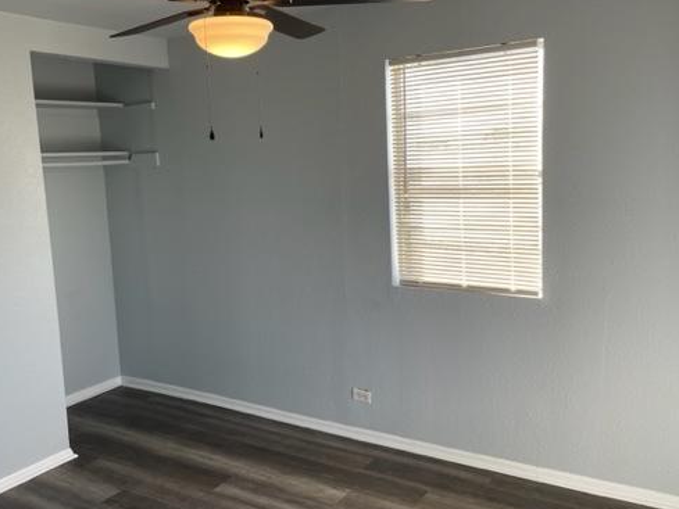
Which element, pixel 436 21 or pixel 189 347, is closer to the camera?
pixel 436 21

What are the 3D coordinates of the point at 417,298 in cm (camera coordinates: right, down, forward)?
(43, 25, 372)

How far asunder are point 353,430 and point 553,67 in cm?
234

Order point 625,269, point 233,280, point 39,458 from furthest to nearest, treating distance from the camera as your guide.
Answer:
point 233,280 → point 39,458 → point 625,269

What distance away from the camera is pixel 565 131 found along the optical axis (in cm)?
318

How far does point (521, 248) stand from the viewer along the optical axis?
338 centimetres

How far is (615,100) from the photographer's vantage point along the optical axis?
306 centimetres

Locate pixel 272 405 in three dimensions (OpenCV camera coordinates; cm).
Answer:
(-44, 100, 438)

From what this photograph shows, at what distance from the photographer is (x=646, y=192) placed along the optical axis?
120 inches

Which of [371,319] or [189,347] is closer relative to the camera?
[371,319]

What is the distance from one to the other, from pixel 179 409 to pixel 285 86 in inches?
91.7

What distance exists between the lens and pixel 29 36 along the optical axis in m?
3.55

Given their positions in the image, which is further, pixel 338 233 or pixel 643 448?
pixel 338 233

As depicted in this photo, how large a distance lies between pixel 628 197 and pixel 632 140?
25cm

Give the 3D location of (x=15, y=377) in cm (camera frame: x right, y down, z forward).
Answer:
(-179, 68, 357)

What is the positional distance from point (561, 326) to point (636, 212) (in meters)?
0.65

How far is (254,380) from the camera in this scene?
4.43 meters

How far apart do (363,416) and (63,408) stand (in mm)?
1786

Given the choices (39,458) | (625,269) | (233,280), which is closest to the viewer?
(625,269)

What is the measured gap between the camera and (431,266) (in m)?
3.68

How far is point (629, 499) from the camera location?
10.7ft

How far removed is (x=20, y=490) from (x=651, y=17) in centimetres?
389

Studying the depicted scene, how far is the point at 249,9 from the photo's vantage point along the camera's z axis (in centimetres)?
211
